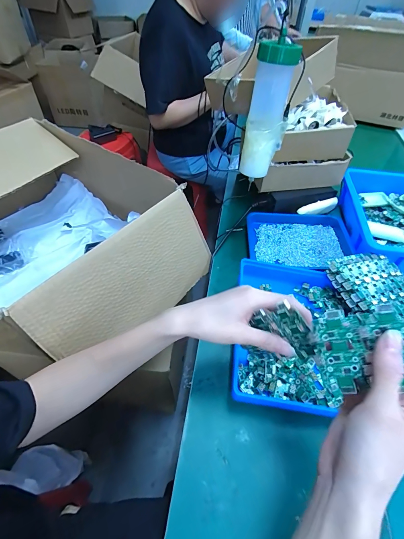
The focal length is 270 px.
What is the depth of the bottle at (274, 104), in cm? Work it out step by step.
Edge pixels: (282, 32), (253, 179)
Actual span ≈ 24.6 cm
Span in pixels = √((282 − 253)² + (179 − 32)²) = 150 px
Depth = focal length × actual span / span in pixels = 270 × 24.6 / 150 = 44.3 cm
